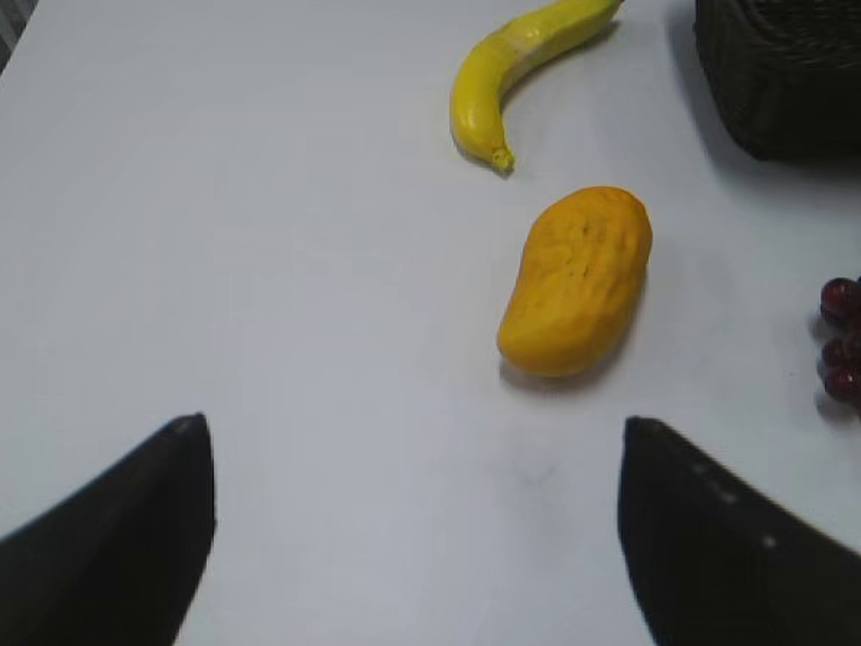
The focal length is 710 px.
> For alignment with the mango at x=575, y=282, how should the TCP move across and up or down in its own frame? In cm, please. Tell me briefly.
The gripper should go 7.5 centimeters right and 4.1 centimeters down.
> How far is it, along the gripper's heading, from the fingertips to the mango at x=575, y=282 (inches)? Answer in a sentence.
Depth-wise, along the approach, the mango at x=575, y=282 lies in front of the fingers by 7.8 inches.
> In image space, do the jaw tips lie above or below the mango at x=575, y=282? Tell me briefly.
The jaw tips appear below the mango at x=575, y=282 in the picture.
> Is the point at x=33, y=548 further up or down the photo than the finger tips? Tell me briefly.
In the photo, the point at x=33, y=548 appears further down.
